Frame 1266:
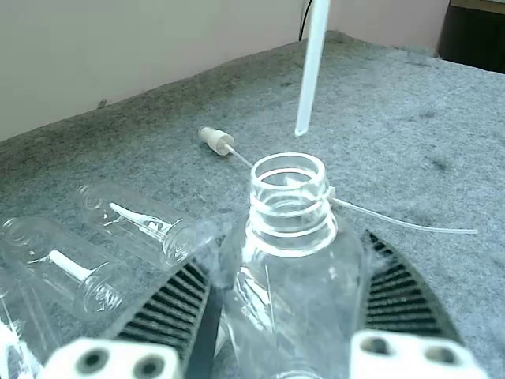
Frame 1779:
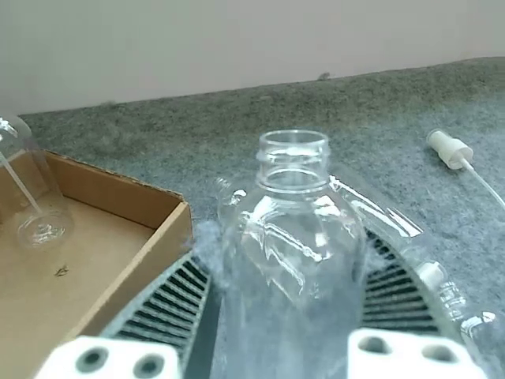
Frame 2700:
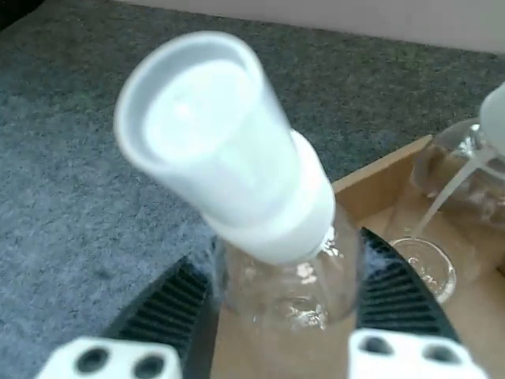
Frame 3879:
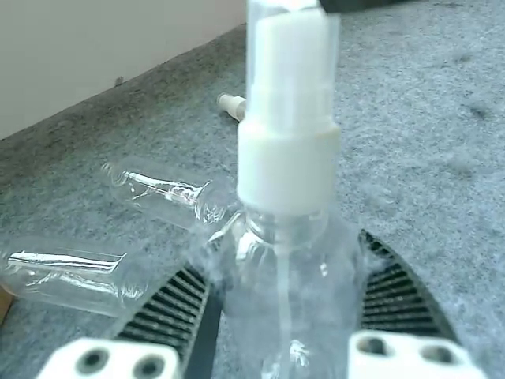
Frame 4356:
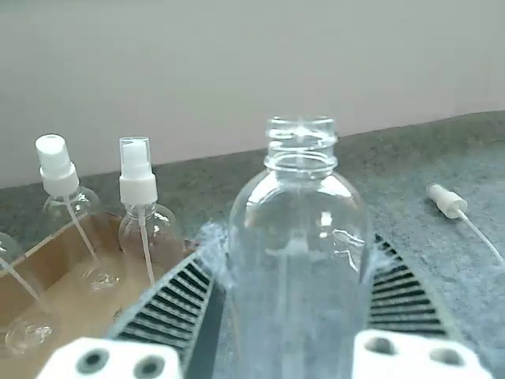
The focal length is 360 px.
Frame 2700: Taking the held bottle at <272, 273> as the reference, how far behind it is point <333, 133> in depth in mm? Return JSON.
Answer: {"answer_mm": 133}
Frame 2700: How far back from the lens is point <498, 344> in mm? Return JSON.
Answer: {"answer_mm": 157}
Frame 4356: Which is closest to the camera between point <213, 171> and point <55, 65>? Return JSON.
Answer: {"answer": "point <55, 65>"}
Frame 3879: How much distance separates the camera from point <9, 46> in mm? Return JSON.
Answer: {"answer_mm": 359}
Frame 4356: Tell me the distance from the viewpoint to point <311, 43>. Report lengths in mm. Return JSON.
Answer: {"answer_mm": 440}
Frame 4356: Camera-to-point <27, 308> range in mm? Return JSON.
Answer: {"answer_mm": 297}
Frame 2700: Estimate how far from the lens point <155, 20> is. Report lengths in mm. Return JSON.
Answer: {"answer_mm": 342}
